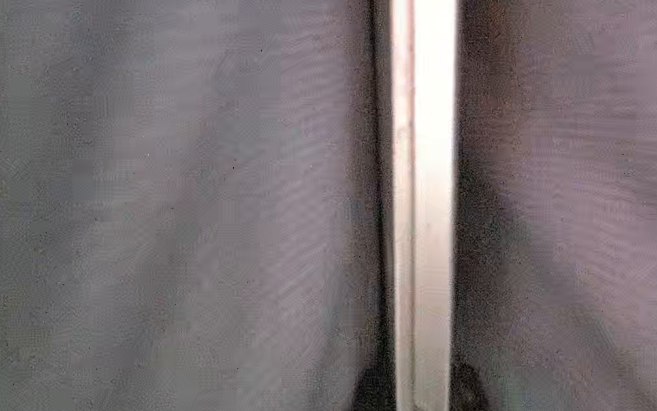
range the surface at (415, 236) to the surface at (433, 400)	3.1 centimeters
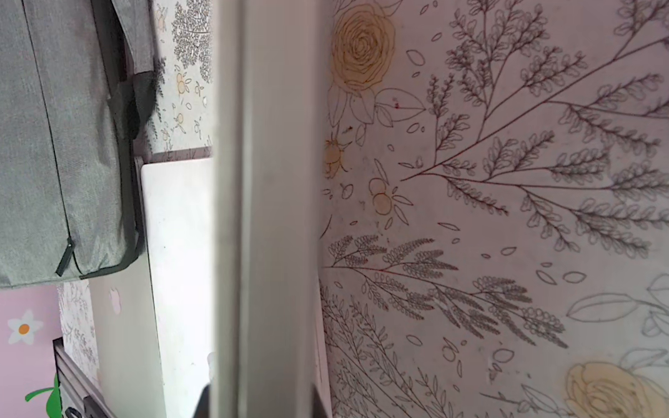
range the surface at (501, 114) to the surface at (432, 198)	4.3 centimeters
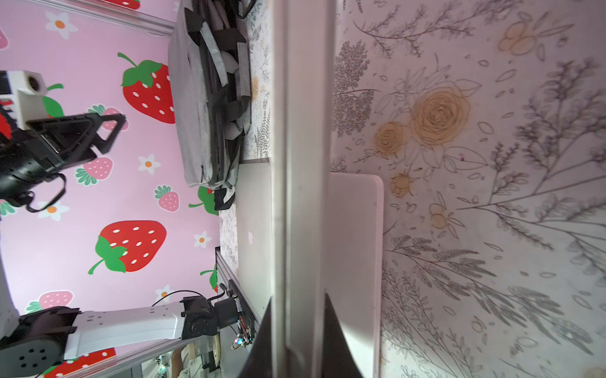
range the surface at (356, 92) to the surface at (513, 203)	15.0 centimeters
